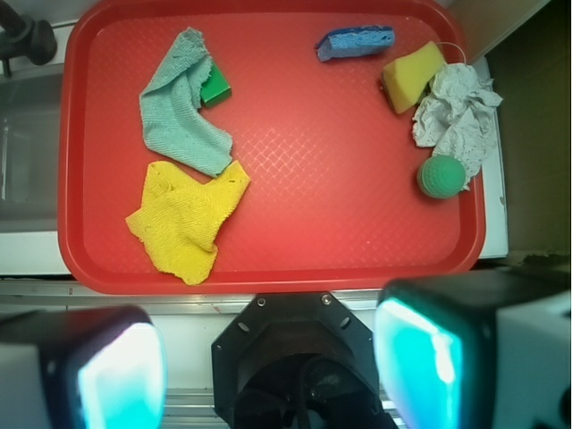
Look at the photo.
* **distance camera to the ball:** 26.3 centimetres
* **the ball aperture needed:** 4.2 centimetres
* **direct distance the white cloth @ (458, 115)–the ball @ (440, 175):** 6.7 centimetres
